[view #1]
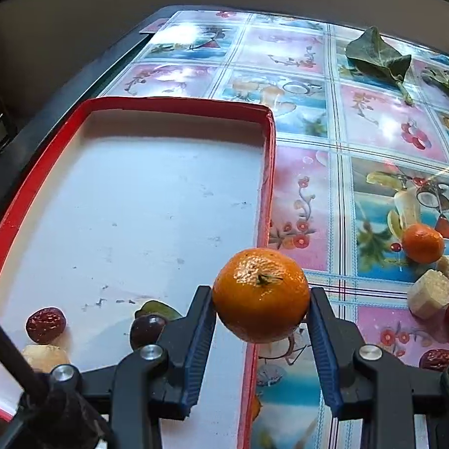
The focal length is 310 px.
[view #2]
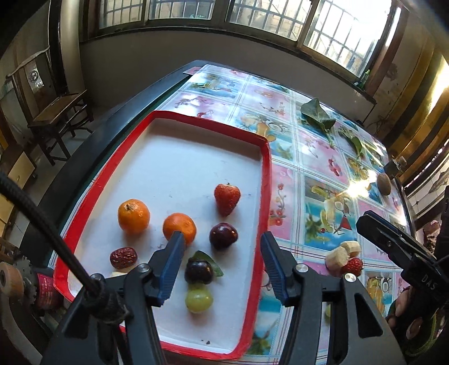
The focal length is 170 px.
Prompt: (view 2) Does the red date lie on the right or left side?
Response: left

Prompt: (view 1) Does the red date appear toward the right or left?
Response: right

